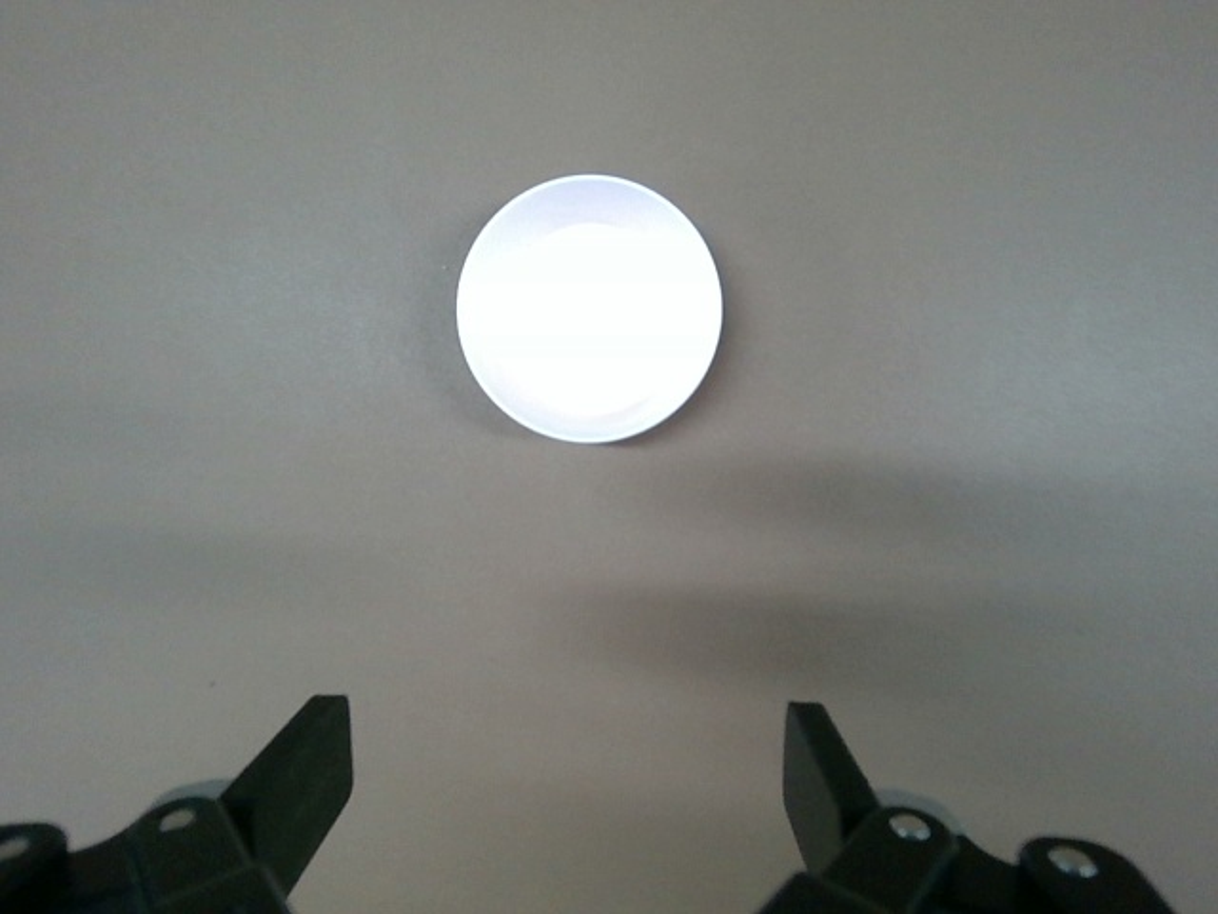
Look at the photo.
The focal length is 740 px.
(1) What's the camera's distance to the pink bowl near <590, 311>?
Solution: 37.2 cm
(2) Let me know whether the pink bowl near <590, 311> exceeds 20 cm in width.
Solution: No
